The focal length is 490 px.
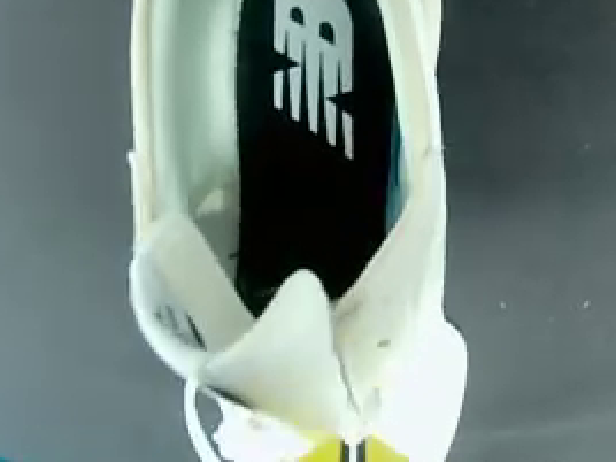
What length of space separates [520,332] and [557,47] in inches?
4.98

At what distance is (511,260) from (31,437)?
0.364 m

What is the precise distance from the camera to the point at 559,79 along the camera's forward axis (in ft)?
0.561

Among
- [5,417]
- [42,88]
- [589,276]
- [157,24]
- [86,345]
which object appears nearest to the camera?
[157,24]

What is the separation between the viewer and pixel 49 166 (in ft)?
0.790

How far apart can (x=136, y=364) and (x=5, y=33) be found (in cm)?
21.2

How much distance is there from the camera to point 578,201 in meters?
0.181

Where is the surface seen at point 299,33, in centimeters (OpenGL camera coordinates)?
(-0.3, 6.3, -14.6)

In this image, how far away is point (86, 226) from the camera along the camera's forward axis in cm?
24.3

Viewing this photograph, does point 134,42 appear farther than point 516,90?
No

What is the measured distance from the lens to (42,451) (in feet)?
1.034

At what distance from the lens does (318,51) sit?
14.6 centimetres

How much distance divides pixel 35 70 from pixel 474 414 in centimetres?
29.6

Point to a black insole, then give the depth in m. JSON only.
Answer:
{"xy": [318, 106], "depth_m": 0.152}

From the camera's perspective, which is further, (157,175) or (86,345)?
(86,345)

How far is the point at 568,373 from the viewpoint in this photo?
0.657 ft

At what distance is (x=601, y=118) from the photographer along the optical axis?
0.559 feet

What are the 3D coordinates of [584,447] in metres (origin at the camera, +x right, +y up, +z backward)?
(0.146, -0.113, -0.207)

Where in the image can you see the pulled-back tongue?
(293, 355)
